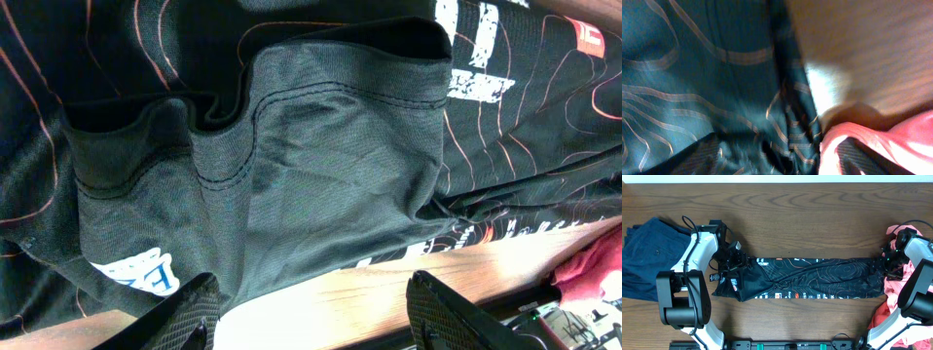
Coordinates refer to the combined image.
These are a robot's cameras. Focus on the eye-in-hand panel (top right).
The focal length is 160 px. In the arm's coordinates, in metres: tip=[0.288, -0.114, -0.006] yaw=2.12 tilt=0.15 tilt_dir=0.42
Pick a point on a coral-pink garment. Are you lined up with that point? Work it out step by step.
Coral-pink garment: at (894, 136)
Spot straight below the gripper: (775, 144)
Error right in the picture ≈ 0.065 m
Error up in the picture ≈ 0.012 m
Picture right, in the arm's axes = (cos(yaw), sin(yaw)) = (cos(2.12), sin(2.12)) = (-0.522, 0.853)
Picture up, in the arm's axes = (-sin(yaw), cos(yaw)) = (-0.853, -0.522)
Move = error right * picture right + error up * picture up = 0.065 * (-0.522, 0.853) + 0.012 * (-0.853, -0.522) = (-0.044, 0.049) m
Target = tip + move = (0.288, -0.114) + (-0.044, 0.049) = (0.244, -0.065) m
Distance to move = sqrt((-0.044)^2 + 0.049^2) = 0.066 m
Lined up (within 0.02 m)? 0.066 >= 0.02, so no
